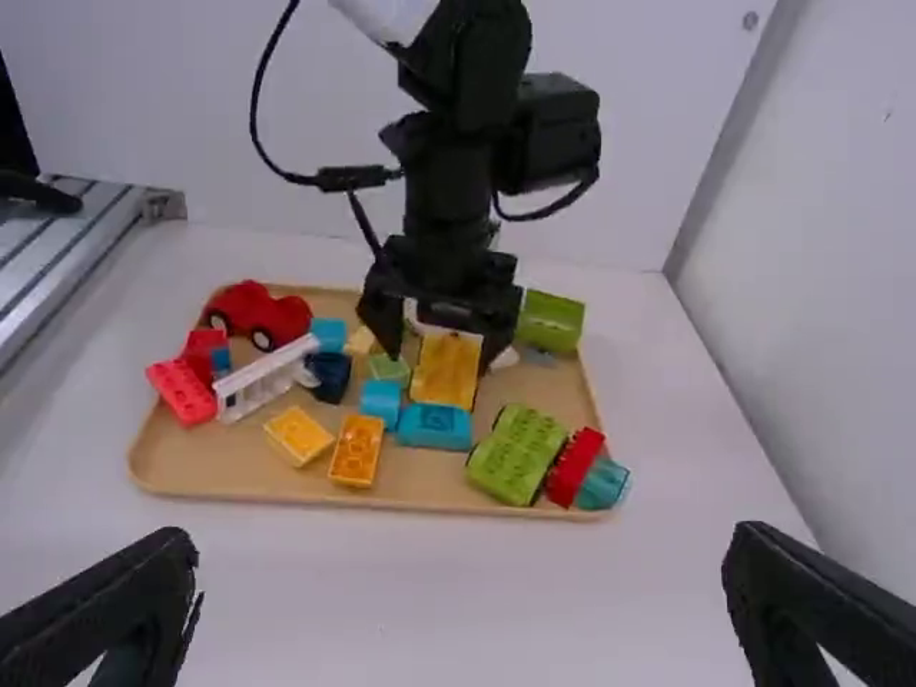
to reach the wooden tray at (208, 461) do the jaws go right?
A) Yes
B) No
B)
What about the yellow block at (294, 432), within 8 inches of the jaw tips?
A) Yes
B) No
B)
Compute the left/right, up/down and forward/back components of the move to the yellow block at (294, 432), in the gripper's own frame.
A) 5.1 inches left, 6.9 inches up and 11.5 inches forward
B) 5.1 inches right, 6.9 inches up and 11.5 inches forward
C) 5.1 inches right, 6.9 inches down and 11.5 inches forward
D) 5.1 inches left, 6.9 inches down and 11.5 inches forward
D)
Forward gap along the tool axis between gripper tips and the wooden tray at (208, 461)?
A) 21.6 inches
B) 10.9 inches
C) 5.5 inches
B)
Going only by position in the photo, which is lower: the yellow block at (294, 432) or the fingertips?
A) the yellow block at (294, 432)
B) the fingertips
B)
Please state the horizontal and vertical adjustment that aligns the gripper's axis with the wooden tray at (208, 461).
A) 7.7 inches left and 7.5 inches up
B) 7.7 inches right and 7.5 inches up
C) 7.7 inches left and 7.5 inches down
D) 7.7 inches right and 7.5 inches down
C)
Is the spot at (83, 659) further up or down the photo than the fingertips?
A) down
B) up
A)
